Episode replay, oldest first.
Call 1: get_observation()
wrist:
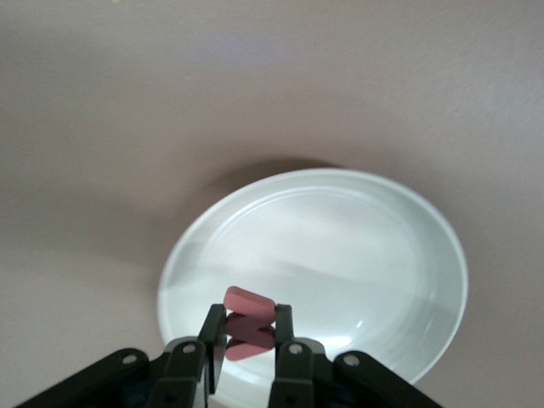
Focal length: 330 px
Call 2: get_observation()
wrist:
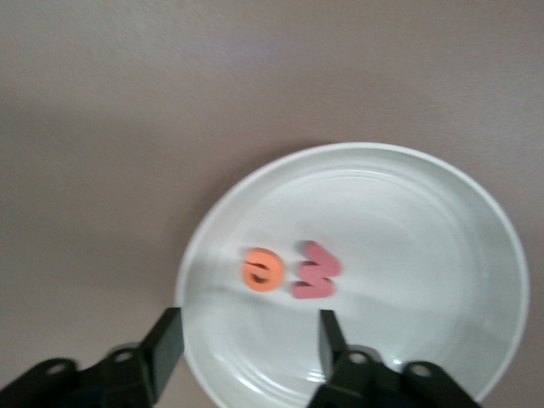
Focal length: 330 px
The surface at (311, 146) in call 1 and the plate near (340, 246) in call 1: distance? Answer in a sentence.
From the surface at (311, 146) in call 1 to the plate near (340, 246) in call 1 it is 7.0 cm.
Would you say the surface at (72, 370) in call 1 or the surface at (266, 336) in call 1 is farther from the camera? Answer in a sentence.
Of the surface at (72, 370) in call 1 and the surface at (266, 336) in call 1, the more remote from the camera is the surface at (72, 370) in call 1.
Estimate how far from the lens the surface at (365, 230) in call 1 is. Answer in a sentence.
From where the picture was taken, the surface at (365, 230) in call 1 is about 21.4 cm away.
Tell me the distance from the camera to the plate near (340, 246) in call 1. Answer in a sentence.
The distance between the lens and the plate near (340, 246) in call 1 is 21.9 cm.
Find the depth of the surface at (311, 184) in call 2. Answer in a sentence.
The surface at (311, 184) in call 2 is at a depth of 18.8 cm.
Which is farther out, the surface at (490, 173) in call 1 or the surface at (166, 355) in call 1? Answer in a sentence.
Between the surface at (490, 173) in call 1 and the surface at (166, 355) in call 1, the more distant from the lens is the surface at (490, 173) in call 1.
